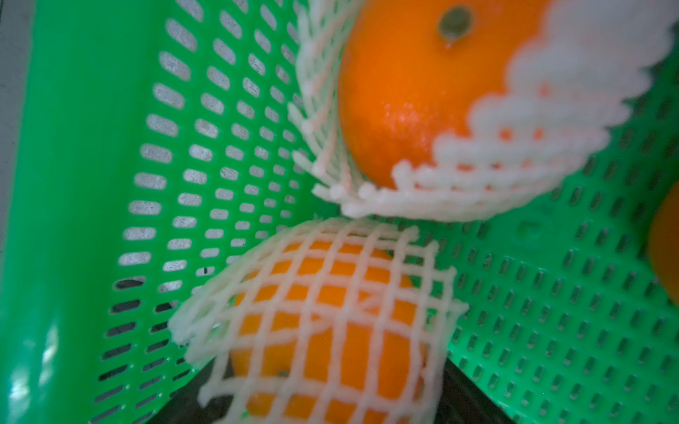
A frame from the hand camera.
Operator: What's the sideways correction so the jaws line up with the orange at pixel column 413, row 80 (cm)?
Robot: right by 2.0
